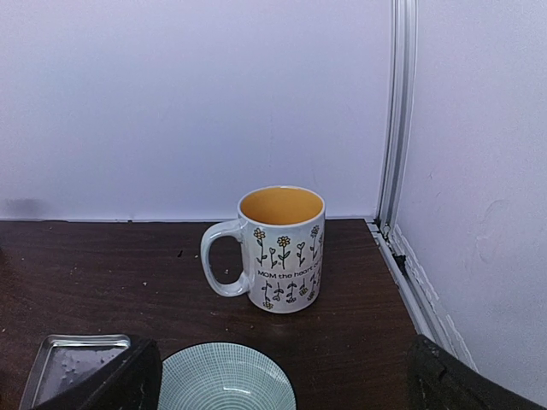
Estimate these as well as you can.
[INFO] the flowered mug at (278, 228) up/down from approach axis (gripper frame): 3 centimetres down
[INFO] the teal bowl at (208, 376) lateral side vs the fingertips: left
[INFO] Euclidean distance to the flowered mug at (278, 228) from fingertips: 16 centimetres
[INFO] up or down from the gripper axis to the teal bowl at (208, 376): down
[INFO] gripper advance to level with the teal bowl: 6 centimetres
